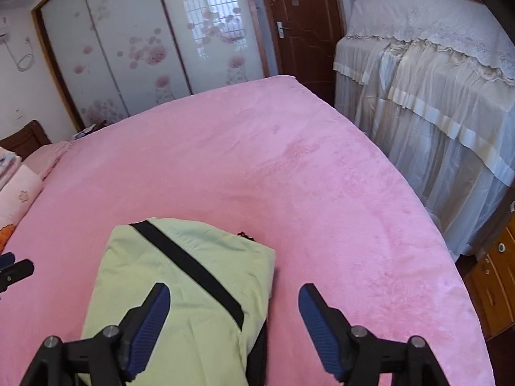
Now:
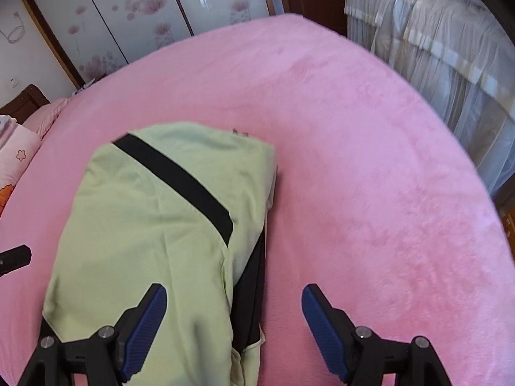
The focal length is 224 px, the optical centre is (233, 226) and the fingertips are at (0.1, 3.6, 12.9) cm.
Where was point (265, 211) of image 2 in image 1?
[267, 305]
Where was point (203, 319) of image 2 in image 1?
[226, 382]
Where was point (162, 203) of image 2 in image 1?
[185, 292]
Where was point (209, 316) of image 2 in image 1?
[230, 380]
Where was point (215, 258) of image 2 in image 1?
[233, 340]
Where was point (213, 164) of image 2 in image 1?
[226, 264]
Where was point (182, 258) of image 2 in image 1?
[206, 337]
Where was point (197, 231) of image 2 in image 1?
[217, 317]
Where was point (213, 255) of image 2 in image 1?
[231, 337]
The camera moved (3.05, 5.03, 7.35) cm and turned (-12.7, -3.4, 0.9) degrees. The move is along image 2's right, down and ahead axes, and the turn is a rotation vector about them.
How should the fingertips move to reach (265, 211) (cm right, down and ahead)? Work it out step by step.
Match in image 1: (267, 305)
Lens distortion: too large to triangulate
Estimated depth ≈ 20.1 cm
Right of the camera = (x − centre x) × depth / focal length = (265 − 233) × 20.1 / 224 = 2.9 cm
Down from the camera = (y − centre y) × depth / focal length = (211 − 226) × 20.1 / 224 = -1.3 cm
Offset = (right, down, depth) − fingertips = (2.9, -1.3, 20.1) − (0.1, 3.6, 12.9) = (2.8, -4.9, 7.2) cm
Between the fingers? no
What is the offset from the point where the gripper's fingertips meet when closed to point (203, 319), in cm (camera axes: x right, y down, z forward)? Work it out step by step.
Match in image 1: (226, 382)
Lens distortion: noticeable, but triangulation still works here
Without the rotation = (226, 382) rotated by (12.7, 3.4, -0.9) degrees = (241, 317)
Disparity in x = 241 − 203 = 38 px
Pixels from centre = 241 − 233 = 8 px
Depth = (focal length × move right − pixels from centre × move ahead) / disparity = (224 × 3.05 − 8 × 7.35) / 38 = (683.2 − 58.8) / 38 = 624.4 / 38 = 16.4 cm
Right of the camera ≈ -2.4 cm
Down from the camera ≈ 7.3 cm
Offset = (right, down, depth) − fingertips = (-2.4, 7.3, 16.4) − (0.1, 3.6, 12.9) = (-2.5, 3.7, 3.5) cm
Between the fingers? no
